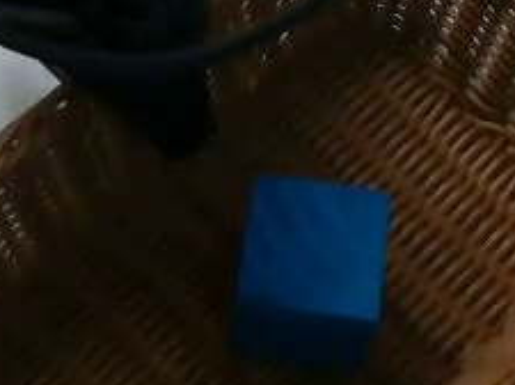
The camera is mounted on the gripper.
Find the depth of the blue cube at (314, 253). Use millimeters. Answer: About 483 mm.
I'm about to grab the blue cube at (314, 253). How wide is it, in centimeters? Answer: About 5.0 cm.
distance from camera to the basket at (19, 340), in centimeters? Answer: About 52.2 cm.
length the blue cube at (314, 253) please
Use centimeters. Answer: About 7.0 cm.
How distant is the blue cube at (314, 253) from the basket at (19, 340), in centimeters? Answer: About 11.9 cm.
